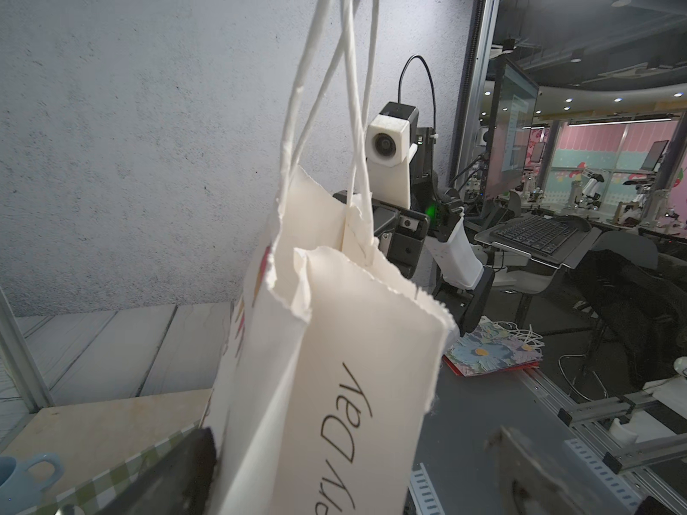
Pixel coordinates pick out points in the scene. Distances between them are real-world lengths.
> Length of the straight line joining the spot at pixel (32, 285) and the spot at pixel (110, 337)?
173 mm.
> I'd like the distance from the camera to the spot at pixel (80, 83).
513 mm.
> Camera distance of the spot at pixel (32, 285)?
597 mm.
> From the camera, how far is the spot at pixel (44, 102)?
510 mm.
